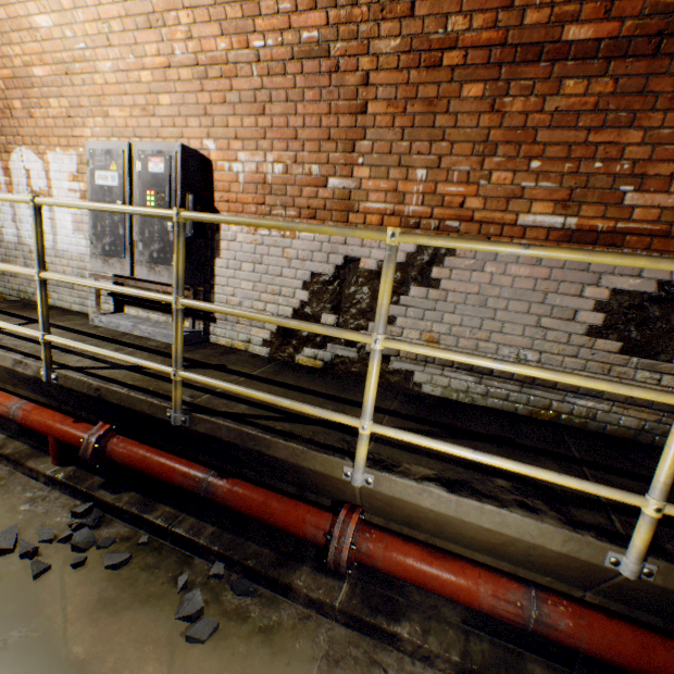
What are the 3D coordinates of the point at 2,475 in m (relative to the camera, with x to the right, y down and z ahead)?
(-2.77, 1.14, 2.90)

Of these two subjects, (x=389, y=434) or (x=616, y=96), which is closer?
(x=389, y=434)

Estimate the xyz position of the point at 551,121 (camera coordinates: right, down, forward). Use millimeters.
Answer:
(1473, -1482, 2367)

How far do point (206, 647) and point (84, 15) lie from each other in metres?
5.00

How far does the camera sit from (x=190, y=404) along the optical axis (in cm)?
237

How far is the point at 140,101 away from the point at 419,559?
4.55 meters

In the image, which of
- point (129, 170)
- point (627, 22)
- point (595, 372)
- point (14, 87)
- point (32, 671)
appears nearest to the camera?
point (32, 671)

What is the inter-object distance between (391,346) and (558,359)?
178 cm

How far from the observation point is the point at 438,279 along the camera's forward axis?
2896 millimetres

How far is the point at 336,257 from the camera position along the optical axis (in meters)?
3.15

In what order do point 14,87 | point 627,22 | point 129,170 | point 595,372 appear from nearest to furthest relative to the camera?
point 627,22
point 595,372
point 129,170
point 14,87

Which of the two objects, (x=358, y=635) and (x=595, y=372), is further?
(x=595, y=372)

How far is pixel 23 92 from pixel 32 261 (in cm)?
196

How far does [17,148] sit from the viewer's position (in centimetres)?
427

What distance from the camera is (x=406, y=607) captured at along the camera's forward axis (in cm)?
206

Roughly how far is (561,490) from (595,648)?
2.22 ft

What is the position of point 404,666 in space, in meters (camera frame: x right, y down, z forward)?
(0.36, 1.77, 1.87)

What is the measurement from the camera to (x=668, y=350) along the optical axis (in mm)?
2416

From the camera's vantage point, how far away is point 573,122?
2.33 meters

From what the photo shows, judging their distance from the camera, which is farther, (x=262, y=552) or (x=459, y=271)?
(x=459, y=271)

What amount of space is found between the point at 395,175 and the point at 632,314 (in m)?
2.02

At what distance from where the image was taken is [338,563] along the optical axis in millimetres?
1974

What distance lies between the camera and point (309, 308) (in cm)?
336
